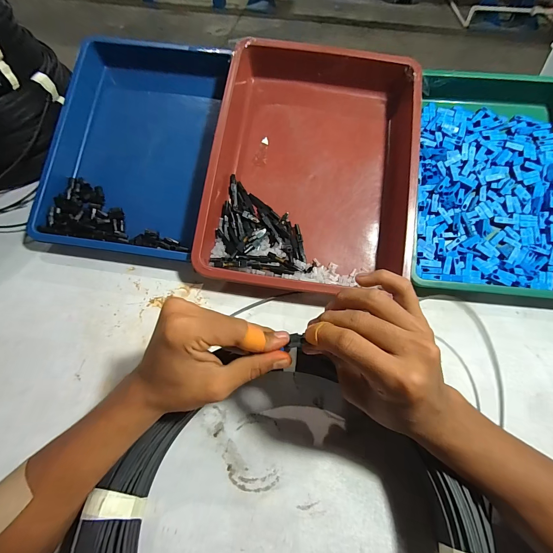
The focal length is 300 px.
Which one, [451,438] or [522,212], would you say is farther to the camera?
[522,212]

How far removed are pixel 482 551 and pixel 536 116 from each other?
1.794ft

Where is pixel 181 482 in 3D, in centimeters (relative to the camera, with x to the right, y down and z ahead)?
(-8.7, 19.0, 27.4)

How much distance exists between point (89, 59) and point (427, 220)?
1.797 feet

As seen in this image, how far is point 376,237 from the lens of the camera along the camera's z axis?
0.413 m

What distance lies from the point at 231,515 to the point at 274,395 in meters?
0.107

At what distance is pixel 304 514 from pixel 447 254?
34.3cm

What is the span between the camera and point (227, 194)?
0.424 metres

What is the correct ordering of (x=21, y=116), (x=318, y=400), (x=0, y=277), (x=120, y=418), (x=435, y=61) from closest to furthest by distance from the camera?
(x=120, y=418), (x=318, y=400), (x=0, y=277), (x=21, y=116), (x=435, y=61)

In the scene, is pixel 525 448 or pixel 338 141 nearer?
pixel 525 448

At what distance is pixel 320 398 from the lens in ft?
1.056

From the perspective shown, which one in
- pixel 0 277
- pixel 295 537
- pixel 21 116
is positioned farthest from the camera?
pixel 21 116

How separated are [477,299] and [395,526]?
0.290 m

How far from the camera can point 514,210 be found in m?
0.418

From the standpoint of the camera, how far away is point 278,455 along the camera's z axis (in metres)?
0.291

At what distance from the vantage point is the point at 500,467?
21.5 cm

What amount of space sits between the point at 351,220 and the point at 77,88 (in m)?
0.444

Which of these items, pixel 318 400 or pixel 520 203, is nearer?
pixel 318 400

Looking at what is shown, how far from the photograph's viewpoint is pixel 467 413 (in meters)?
0.229

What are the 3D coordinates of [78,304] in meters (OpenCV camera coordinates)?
(-0.245, 0.035, 0.368)

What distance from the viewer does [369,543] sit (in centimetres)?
25.5

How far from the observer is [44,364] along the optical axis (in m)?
0.329

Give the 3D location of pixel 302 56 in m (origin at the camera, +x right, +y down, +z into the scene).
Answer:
(0.038, -0.326, 0.441)
